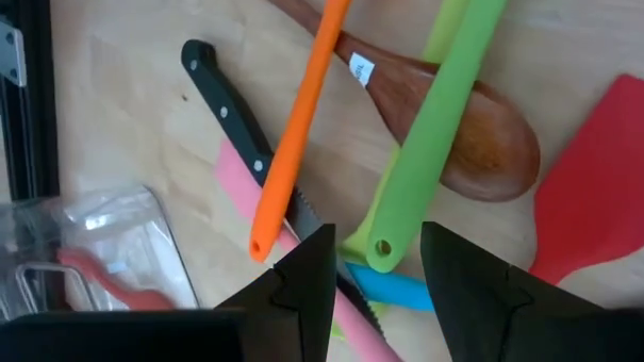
For a person standing opposite the camera and facing it, which side of the orange spatula near [282, 175] is the green spatula near [402, 206] on from their point of view, left or right? Answer: Left
Told to pick the object farther left in the photo, which should the robot choose: the green spatula near [402, 206] or the orange spatula near [282, 175]? Answer: The orange spatula
